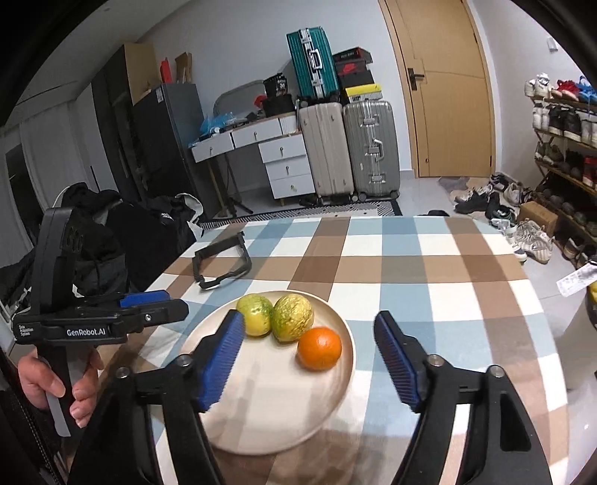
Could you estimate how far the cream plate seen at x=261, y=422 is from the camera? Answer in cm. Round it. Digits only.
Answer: 17
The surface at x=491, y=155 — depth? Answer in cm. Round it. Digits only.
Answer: 159
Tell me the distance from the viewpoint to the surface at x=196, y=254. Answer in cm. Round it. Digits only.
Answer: 43
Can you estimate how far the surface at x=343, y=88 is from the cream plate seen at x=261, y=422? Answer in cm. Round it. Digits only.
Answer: 182
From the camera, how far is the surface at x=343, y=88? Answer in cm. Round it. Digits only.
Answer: 131
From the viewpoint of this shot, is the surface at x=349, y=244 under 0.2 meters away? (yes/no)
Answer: no
